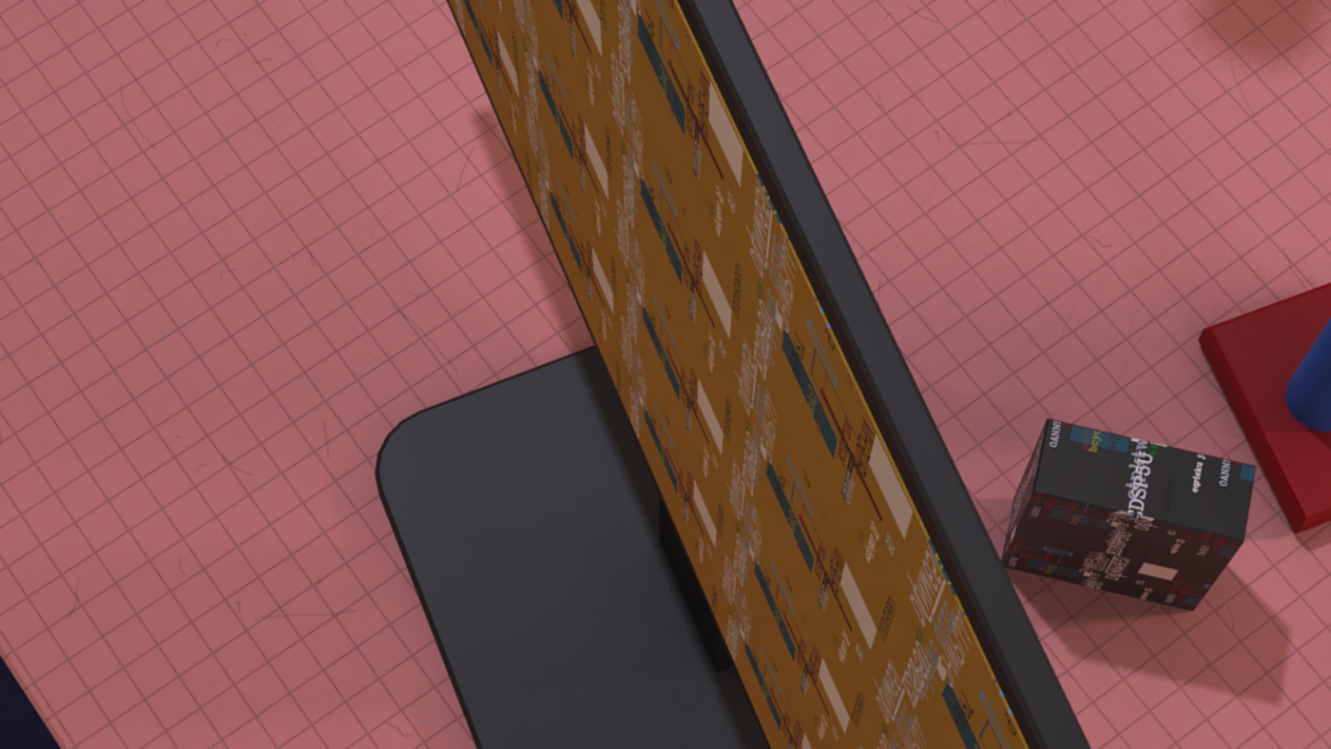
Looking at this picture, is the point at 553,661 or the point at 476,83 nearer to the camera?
the point at 553,661

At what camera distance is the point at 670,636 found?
893 millimetres

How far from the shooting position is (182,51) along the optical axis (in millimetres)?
993

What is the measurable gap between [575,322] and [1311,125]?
1.008ft

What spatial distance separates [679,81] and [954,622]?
0.429ft

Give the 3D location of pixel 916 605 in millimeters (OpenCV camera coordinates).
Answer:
(48, 44, 464)

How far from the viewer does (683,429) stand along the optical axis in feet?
2.211

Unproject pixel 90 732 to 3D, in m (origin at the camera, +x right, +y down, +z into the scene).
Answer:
(-0.210, 0.131, 0.889)

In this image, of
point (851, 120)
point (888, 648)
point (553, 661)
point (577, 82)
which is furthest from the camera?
point (851, 120)

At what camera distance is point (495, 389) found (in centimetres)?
92.8

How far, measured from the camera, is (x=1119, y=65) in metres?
0.992

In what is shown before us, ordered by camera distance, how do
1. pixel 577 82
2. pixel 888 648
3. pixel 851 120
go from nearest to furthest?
pixel 888 648
pixel 577 82
pixel 851 120

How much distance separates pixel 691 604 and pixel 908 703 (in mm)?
380

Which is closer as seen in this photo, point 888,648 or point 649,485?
point 888,648

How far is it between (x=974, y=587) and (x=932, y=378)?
0.522 meters

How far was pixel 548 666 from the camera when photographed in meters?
0.888

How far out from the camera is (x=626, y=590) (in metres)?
0.899

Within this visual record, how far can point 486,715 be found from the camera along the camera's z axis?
2.893 ft

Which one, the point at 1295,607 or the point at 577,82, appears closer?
the point at 577,82

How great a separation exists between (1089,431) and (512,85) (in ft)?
0.782

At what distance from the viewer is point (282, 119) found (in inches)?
38.65

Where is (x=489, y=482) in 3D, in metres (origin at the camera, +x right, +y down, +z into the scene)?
(-0.066, 0.040, 0.914)

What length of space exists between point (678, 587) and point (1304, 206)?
297 millimetres
